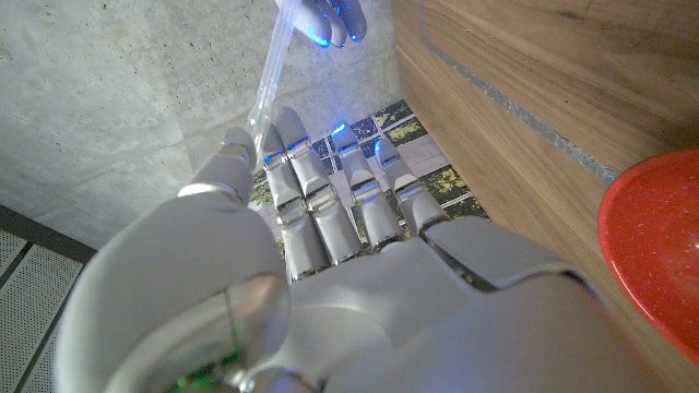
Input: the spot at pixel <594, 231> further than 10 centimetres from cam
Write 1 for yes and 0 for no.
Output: 1
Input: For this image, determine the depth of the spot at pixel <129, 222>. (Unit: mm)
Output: around 1067 millimetres
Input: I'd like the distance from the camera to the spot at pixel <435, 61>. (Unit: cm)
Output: around 56.4 centimetres
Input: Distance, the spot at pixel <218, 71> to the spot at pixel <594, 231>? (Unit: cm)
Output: around 92.8 centimetres
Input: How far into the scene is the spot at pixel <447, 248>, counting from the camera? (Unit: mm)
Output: around 76 millimetres
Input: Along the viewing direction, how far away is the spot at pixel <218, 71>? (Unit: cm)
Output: around 76.0 centimetres
